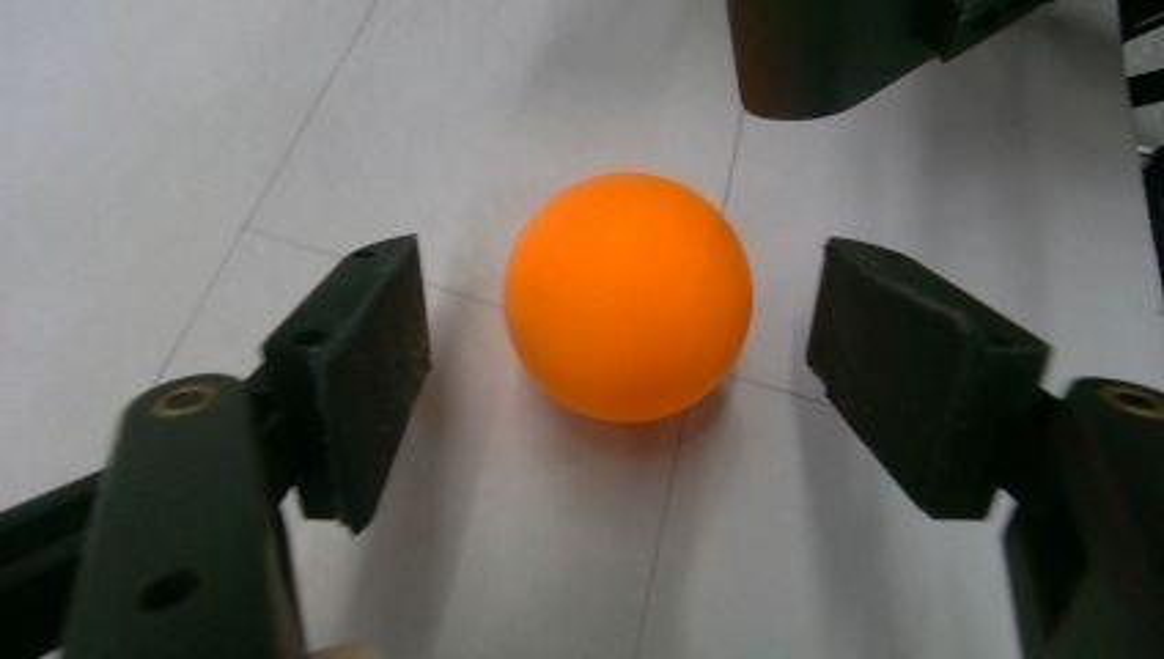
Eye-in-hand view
Determine whether the orange ball at [627, 278] is narrower than 2.1 inches.
yes
